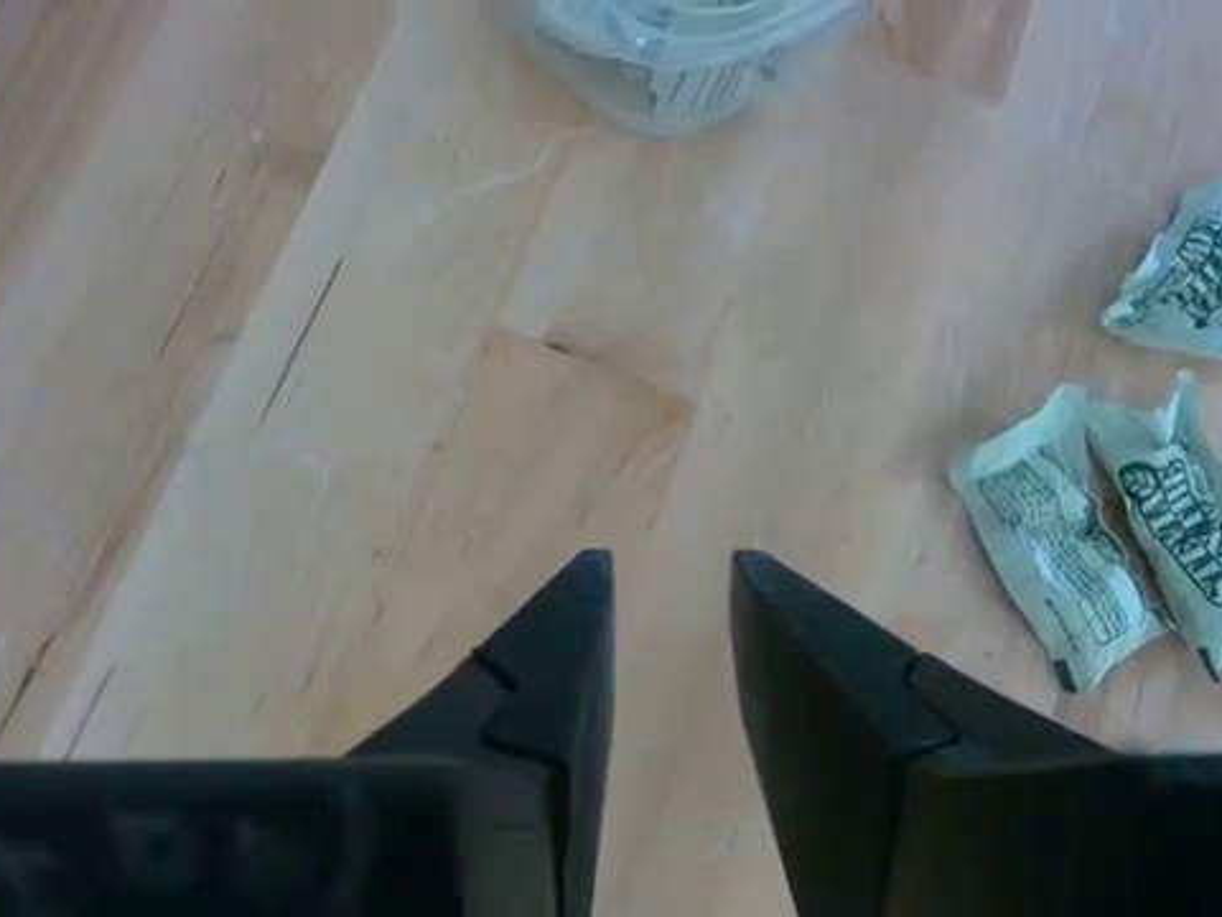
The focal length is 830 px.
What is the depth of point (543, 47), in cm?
18.1
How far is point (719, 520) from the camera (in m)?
0.165
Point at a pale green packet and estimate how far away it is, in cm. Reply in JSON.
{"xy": [1202, 538], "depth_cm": 16.5}
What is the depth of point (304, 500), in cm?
15.8
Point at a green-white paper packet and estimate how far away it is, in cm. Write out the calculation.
Pixel: (1019, 480)
Endpoints: (1014, 430), (1123, 657)
Apparent span = sqrt((1123 - 1014)^2 + (657 - 430)^2) = 252 px
Actual span ≈ 4.9 cm
Depth = focal length * actual span / apparent span = 830 * 4.9 / 252 = 16.1 cm
